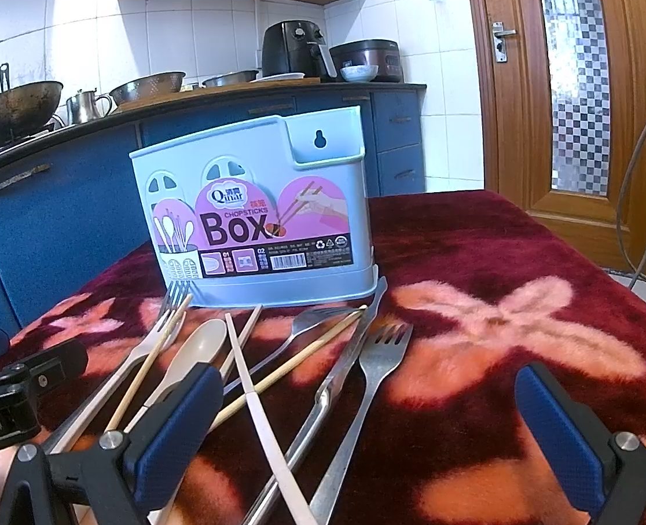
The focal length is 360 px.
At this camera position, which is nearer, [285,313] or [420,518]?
[420,518]

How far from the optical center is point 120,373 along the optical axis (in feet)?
0.65

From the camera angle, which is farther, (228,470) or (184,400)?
(228,470)

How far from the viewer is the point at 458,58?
1.29 meters

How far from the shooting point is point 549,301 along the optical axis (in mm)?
215

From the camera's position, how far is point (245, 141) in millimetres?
236

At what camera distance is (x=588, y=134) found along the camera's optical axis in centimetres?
105.3

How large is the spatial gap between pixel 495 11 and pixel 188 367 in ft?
5.28

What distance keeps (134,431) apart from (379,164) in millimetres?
1351

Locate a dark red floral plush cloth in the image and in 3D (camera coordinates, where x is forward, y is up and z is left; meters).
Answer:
[511,326], at (0.194, -0.040, -0.115)

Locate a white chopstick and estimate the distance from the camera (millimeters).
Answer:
(268, 438), 134 millimeters

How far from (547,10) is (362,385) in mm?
1562

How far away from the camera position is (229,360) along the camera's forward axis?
20.1 centimetres

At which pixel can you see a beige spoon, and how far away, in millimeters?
[193,349], 209 millimeters

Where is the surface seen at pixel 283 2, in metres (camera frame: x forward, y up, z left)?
(1.387, 1.257, 0.236)

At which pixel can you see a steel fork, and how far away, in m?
[361, 407], 0.158 m

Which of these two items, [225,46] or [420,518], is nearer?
[420,518]

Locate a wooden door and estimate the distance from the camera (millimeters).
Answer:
[569, 65], 984 millimeters

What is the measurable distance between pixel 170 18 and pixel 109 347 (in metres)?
1.35

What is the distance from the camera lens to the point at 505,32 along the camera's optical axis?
108.2cm

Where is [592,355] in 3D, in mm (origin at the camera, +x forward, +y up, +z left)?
(146, -51, -143)

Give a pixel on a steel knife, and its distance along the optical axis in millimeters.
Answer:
(326,395), 159 millimeters

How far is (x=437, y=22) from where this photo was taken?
1.26m
